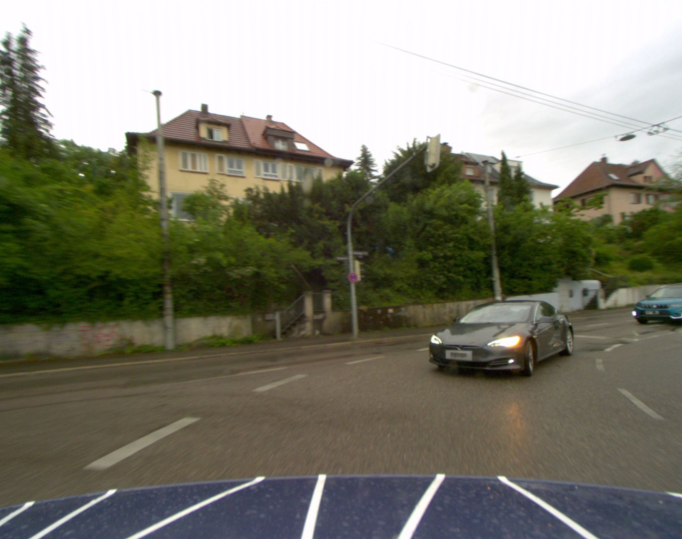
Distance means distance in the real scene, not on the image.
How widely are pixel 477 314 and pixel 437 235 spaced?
5129 mm

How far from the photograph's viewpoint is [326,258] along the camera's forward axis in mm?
17016

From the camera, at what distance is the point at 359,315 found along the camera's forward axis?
16548 millimetres

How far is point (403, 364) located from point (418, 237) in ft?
35.9

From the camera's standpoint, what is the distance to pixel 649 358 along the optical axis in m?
9.82

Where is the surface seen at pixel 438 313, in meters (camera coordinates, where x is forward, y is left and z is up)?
(18.98, -5.19, -2.41)

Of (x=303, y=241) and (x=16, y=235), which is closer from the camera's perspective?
(x=16, y=235)

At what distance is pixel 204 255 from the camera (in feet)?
41.6

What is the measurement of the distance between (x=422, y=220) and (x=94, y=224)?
1490cm

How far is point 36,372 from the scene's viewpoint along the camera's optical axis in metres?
8.95

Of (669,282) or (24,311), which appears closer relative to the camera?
(24,311)

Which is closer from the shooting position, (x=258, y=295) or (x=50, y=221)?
(x=50, y=221)

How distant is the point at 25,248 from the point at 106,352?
4318 mm

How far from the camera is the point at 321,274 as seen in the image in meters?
15.4

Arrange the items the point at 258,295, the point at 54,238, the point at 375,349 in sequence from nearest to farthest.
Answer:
the point at 54,238
the point at 375,349
the point at 258,295

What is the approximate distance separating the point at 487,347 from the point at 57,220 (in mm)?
12064

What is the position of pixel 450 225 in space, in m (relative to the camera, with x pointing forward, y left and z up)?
(21.59, -6.48, 2.52)

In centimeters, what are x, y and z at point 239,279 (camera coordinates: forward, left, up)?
(1316, 390, -41)

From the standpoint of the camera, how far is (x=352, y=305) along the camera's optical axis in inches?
650

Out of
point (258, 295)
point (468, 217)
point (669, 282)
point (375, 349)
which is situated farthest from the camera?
point (669, 282)

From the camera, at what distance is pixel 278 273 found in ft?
46.8

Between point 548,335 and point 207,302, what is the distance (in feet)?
36.2

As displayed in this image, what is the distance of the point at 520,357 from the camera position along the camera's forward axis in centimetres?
679
